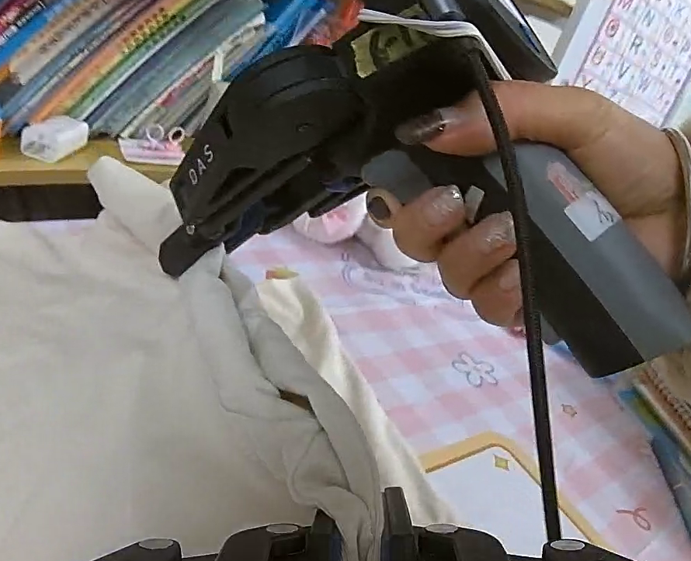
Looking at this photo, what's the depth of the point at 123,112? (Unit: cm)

52.0

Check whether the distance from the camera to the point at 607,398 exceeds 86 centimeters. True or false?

False

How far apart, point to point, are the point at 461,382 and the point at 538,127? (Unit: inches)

12.0

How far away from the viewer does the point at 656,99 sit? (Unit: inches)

52.2

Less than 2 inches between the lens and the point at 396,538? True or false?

False

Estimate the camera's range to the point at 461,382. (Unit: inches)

17.5

